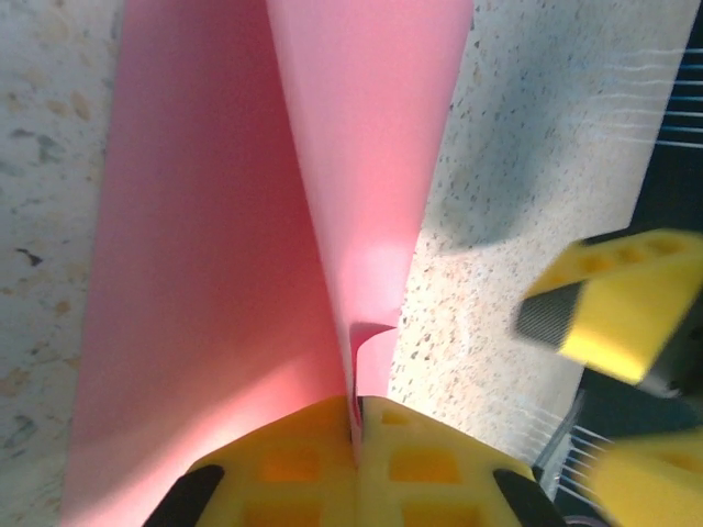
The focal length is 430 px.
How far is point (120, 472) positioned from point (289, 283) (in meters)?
0.05

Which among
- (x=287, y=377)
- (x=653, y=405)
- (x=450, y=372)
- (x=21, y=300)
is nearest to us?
(x=21, y=300)

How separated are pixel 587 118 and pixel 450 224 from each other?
6.28 inches

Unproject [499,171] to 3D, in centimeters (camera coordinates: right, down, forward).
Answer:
(6.1, -3.7, 17.5)

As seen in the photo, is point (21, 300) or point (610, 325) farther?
point (610, 325)

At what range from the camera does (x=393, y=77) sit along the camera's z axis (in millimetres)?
110

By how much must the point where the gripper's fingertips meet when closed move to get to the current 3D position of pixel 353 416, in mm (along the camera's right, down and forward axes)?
(-1, -6, -15)

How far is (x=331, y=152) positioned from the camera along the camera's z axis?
0.10 metres

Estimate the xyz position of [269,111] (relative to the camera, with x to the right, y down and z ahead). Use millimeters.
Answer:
(-16, -29, 83)

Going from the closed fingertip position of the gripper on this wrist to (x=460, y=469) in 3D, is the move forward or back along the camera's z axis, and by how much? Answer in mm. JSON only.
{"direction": "back", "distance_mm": 30}

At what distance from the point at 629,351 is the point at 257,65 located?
0.15m

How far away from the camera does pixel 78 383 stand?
0.07 metres

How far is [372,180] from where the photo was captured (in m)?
0.12

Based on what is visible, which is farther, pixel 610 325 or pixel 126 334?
pixel 610 325

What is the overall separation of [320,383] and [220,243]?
0.182 feet

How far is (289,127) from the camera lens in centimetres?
8.8

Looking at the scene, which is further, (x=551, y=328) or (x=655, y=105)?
(x=655, y=105)

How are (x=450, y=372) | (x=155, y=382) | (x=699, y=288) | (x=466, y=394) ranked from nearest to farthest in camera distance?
1. (x=155, y=382)
2. (x=699, y=288)
3. (x=450, y=372)
4. (x=466, y=394)

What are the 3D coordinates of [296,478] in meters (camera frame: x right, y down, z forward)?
(-0.009, 0.033, 0.065)

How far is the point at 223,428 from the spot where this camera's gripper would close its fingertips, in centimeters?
3.1

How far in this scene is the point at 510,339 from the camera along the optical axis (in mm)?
256

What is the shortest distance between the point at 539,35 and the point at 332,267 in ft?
0.44

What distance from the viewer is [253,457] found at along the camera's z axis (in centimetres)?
6.6

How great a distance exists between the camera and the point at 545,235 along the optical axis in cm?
25.3

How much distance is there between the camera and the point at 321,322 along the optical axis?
0.370 feet

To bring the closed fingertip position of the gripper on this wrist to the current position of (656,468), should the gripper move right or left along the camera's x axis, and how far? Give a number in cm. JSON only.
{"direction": "right", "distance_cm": 6.0}

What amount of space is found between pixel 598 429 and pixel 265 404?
672 millimetres
